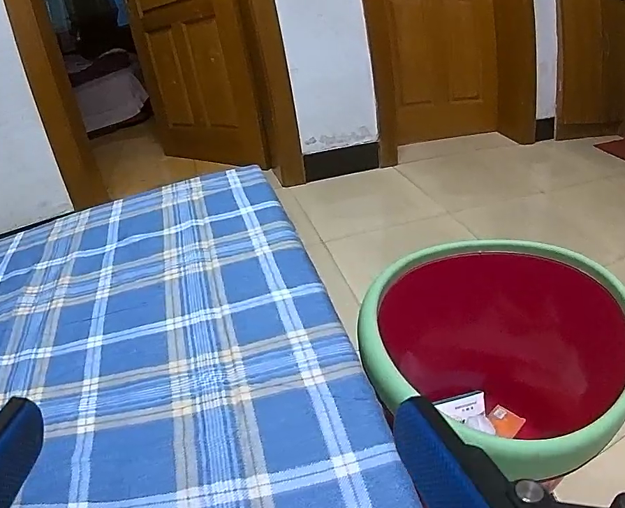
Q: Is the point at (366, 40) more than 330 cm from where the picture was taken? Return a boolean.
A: False
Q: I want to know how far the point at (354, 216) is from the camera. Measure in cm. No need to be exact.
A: 157 cm
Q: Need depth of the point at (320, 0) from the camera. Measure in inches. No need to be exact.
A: 57 in
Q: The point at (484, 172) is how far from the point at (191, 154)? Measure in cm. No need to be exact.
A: 152 cm
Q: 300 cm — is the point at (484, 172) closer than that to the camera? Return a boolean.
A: True
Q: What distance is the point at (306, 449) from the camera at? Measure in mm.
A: 218 mm
